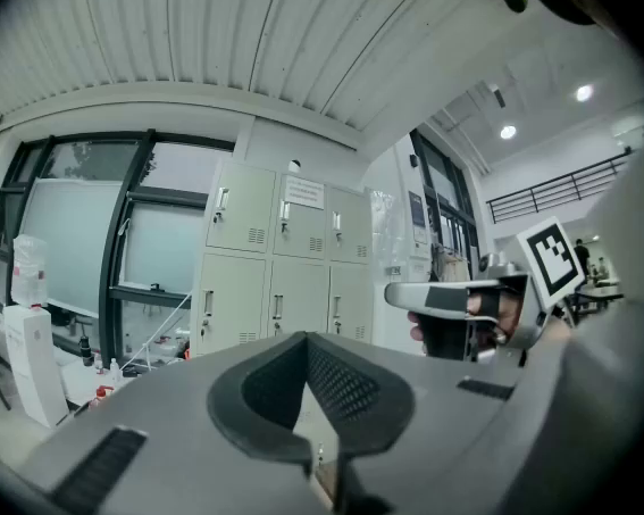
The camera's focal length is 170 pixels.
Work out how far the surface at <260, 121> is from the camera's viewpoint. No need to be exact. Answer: About 49 inches
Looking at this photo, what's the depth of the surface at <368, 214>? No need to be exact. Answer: About 41 inches
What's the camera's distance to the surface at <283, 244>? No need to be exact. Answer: About 30 inches
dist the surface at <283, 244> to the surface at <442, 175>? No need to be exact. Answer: About 181 inches
